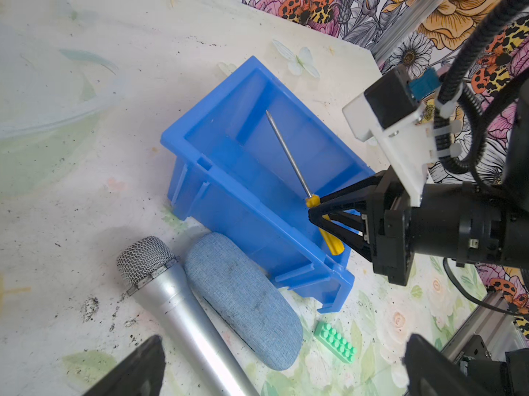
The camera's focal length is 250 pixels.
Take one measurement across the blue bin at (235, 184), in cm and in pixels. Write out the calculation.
Real size ≈ 17.0 cm
Edge pixels: (233, 240), (335, 135)
Apparent size = √((335 − 233)² + (240 − 135)²) = 146 px
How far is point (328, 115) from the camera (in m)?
0.517
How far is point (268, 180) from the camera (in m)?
0.367
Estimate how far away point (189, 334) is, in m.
0.221
